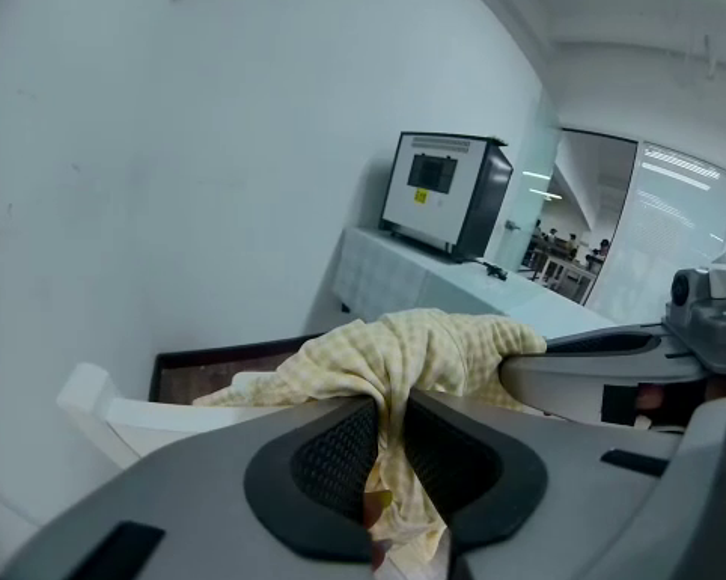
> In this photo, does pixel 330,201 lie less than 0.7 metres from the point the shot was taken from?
Nope
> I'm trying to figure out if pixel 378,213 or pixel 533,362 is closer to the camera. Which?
Pixel 533,362
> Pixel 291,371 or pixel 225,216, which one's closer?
Pixel 291,371
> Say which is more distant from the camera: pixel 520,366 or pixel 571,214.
Pixel 571,214
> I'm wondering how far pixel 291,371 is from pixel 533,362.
0.127 metres
